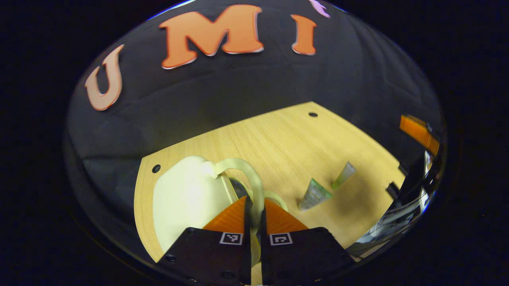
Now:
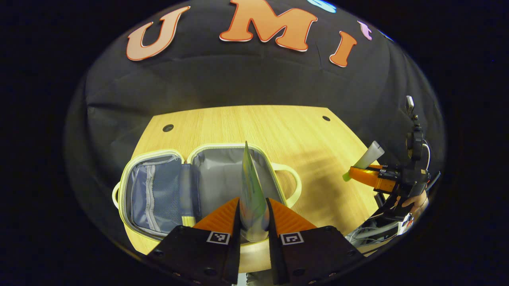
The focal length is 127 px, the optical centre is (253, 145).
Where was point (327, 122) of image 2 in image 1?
[315, 119]
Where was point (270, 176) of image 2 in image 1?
hidden
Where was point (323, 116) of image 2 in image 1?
[308, 113]
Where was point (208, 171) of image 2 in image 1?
hidden
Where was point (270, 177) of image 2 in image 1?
hidden
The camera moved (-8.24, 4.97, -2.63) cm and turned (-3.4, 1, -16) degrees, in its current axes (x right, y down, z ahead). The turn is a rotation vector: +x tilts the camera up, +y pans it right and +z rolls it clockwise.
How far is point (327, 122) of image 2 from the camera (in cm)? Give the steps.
Match in image 1: (315, 119)
Lens distortion: too large to triangulate
Estimated depth ≈ 63.3 cm
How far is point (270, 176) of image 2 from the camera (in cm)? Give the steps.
Match in image 1: hidden, so can't triangulate
Estimated depth ≈ 33.4 cm
